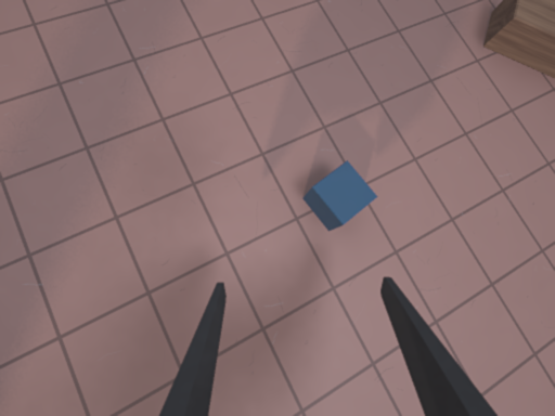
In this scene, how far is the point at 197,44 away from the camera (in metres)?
0.205

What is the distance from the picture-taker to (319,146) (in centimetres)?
19.9

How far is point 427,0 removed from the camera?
0.242 metres

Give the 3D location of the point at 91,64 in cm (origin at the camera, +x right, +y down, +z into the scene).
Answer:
(-13.2, -10.2, 19.2)

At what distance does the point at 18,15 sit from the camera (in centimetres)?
19.3

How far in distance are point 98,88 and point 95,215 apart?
0.091m

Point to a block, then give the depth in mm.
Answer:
(339, 196), 161 mm

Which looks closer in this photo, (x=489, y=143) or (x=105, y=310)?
(x=105, y=310)

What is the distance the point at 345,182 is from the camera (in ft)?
0.537

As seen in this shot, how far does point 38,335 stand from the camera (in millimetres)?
154

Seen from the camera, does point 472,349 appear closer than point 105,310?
No

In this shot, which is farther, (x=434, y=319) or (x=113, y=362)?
(x=434, y=319)

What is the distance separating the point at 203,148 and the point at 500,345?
244 millimetres

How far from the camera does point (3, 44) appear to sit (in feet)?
0.614

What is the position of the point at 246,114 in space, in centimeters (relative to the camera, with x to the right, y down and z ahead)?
(-2.3, -6.9, 19.8)

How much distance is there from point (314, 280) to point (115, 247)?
12.8 centimetres

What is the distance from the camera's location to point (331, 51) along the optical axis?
0.218m

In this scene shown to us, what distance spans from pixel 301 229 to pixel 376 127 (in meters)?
0.100
